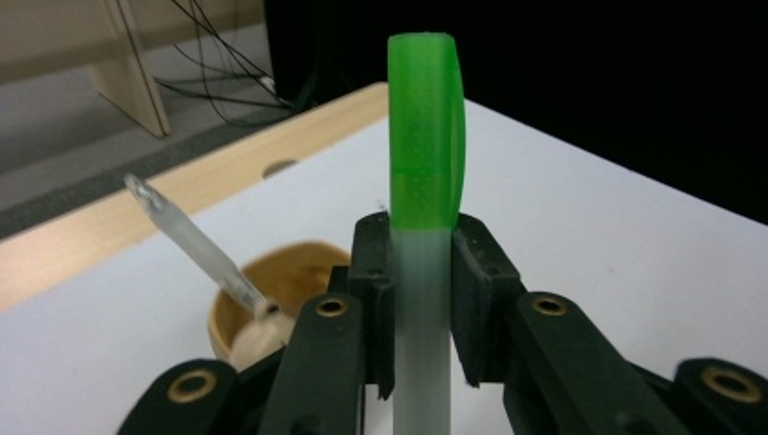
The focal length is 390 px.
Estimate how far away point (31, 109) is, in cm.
170.8
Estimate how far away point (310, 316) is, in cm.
6.9
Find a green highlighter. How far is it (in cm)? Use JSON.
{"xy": [428, 133], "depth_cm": 7.5}
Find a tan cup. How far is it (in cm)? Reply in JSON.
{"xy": [288, 274], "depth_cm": 20.8}
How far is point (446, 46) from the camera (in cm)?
7.1
